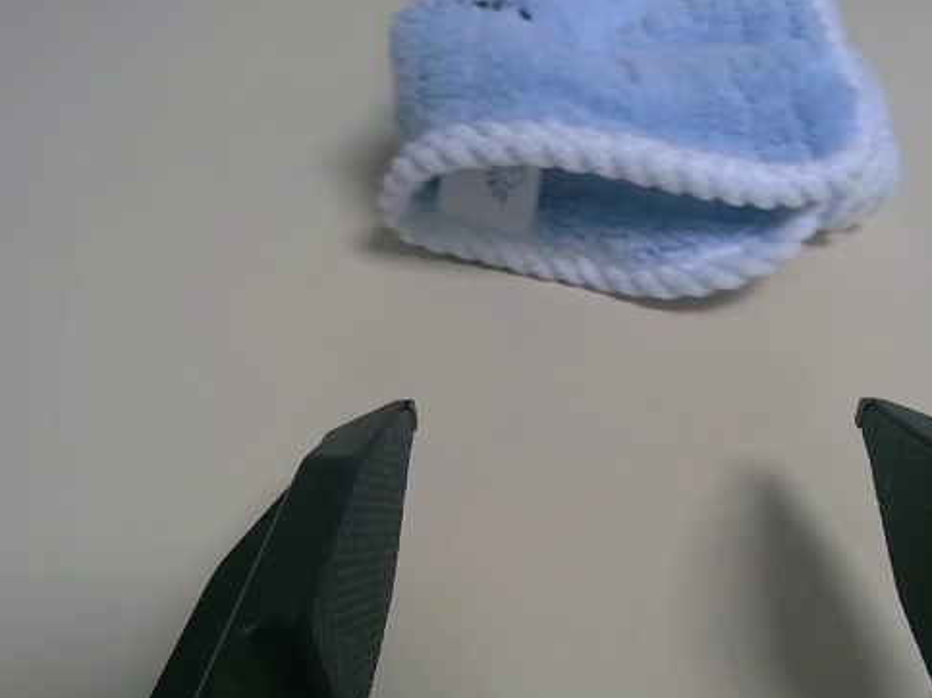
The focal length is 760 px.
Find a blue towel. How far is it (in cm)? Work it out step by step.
Position in the image: (633, 112)
Endpoints: (394, 95), (893, 132)
Size in pixels = √((893 - 394)² + (132 - 95)²) = 500 px
Actual size ≈ 12.2 cm
Depth = focal length · actual size / size in pixels = 760 · 12.2 / 500 = 18.5 cm
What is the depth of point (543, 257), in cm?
19.9
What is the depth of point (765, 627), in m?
0.147
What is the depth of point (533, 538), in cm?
15.6
